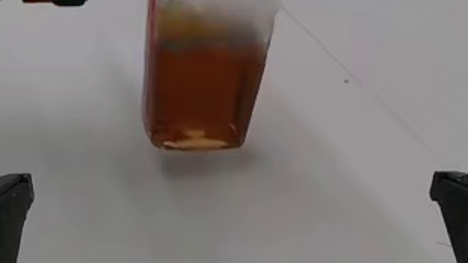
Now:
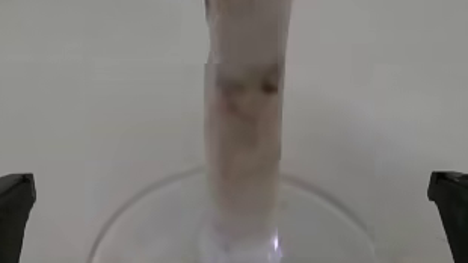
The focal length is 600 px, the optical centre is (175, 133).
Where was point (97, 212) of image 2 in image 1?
out of view
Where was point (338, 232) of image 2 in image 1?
out of view
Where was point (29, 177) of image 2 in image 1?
on the gripper
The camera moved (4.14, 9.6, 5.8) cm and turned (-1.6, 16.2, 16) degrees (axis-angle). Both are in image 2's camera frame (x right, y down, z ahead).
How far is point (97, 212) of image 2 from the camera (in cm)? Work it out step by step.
Match in image 1: out of view, so can't triangulate
Depth by eye ~ 14.2 cm
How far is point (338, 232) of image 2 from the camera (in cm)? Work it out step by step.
Match in image 1: out of view, so can't triangulate
Depth by eye ~ 13.3 cm
